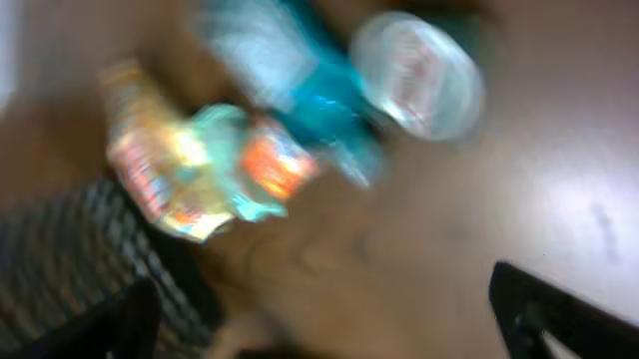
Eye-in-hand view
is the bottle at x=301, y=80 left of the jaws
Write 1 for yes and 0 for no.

1

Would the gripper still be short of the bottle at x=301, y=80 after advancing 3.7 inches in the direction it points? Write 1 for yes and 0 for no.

1

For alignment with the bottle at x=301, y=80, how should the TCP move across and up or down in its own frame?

0.5 inches to the left, 1.6 inches up

